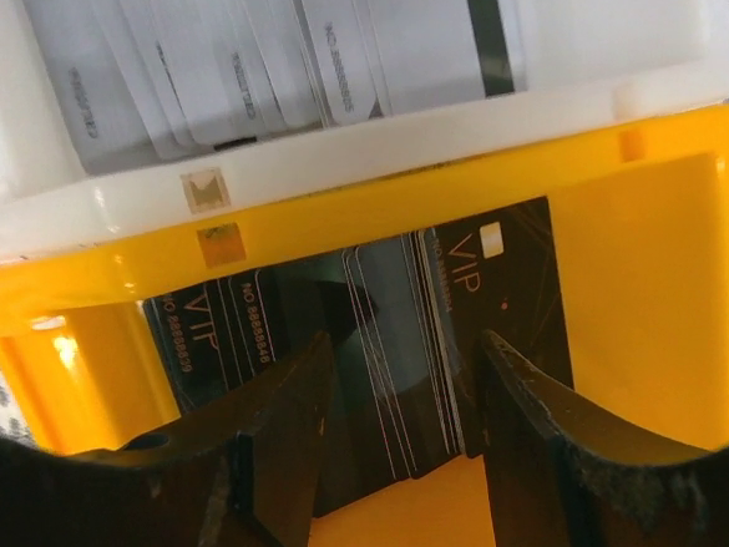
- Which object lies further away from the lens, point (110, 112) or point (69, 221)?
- point (110, 112)
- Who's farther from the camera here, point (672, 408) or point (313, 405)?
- point (672, 408)
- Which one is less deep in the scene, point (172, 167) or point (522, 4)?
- point (172, 167)
